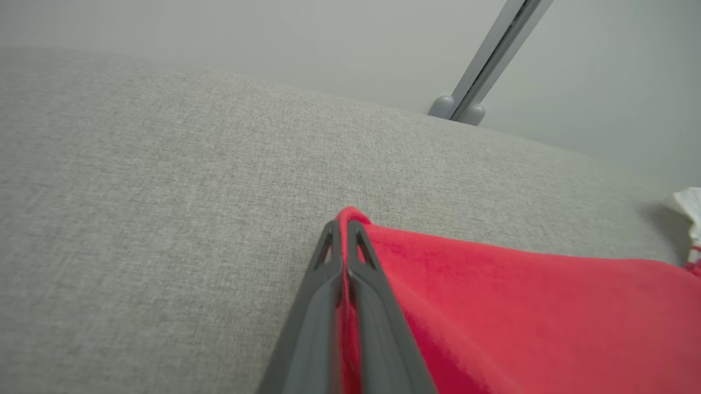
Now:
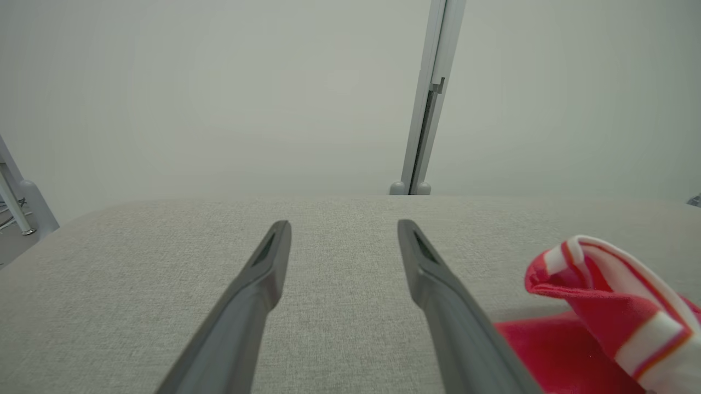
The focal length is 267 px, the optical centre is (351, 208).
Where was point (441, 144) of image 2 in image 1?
[520, 59]
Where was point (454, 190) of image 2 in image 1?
[506, 126]
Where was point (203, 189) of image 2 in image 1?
[171, 46]
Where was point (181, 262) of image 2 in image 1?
[72, 225]
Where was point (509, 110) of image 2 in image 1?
[627, 37]
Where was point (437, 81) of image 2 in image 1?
out of view
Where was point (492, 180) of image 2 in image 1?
[554, 125]
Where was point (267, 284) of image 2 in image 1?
on the gripper
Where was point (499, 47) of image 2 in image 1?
out of view
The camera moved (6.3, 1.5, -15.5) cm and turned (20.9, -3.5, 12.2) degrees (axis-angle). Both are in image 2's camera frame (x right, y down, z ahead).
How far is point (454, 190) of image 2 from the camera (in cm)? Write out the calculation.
Same point in image 1: (506, 126)
Lens distortion: small
Without the rotation = (506, 126) rotated by (-20.9, 3.5, -12.2) degrees = (507, 193)
Parallax in x = 507 - 454 = 53 px
Pixels from centre = 507 - 351 = 156 px
Depth = (focal length * move right - pixels from centre * move ahead) / parallax = (267 * 6.3 - 156 * (-15.5)) / 53 = (1682.1 - (-2418)) / 53 = 4100.1 / 53 = 77.4 cm
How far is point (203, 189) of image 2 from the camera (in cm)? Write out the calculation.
Same point in image 1: (171, 46)
Lens distortion: too large to triangulate
Depth by eye ~ 70.3 cm
